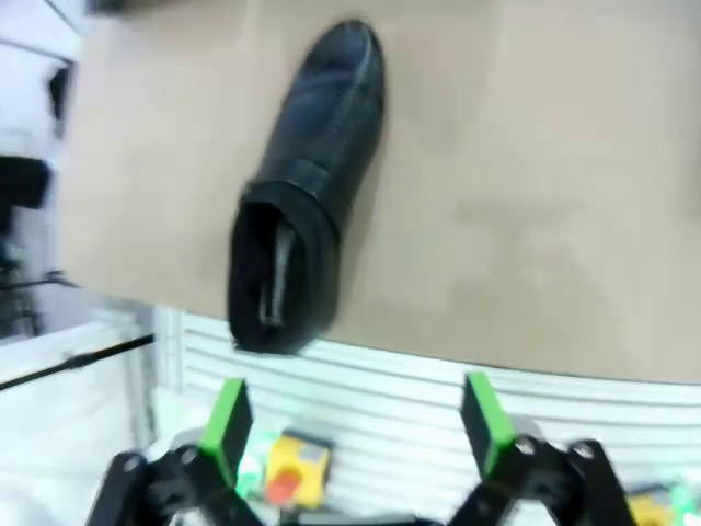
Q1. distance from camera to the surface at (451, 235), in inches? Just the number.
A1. 12.0

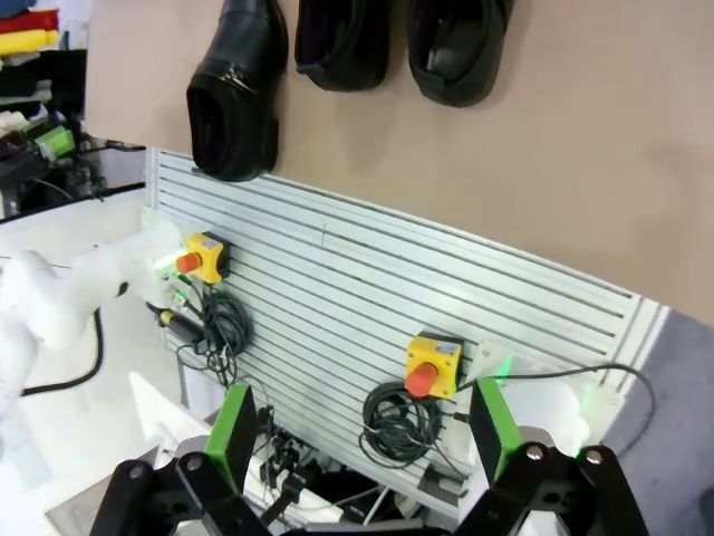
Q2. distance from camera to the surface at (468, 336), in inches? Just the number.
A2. 23.2

